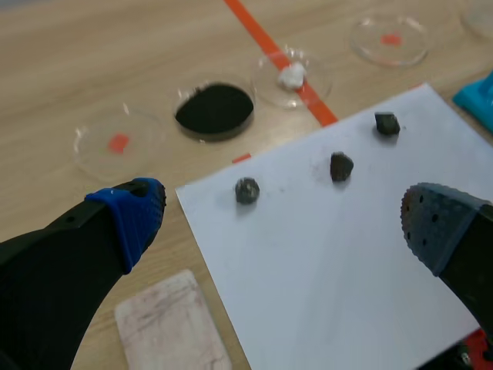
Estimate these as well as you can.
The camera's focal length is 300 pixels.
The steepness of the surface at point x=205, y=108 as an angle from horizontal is 2°.
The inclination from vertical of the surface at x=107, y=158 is 90°.
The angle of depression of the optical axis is 61°.
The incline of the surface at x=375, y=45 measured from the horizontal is 0°.
